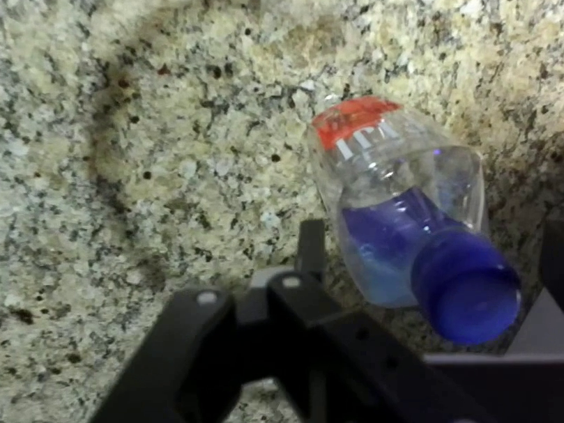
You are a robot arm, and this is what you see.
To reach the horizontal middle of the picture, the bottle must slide left.
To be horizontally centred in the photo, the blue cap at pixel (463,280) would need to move left.
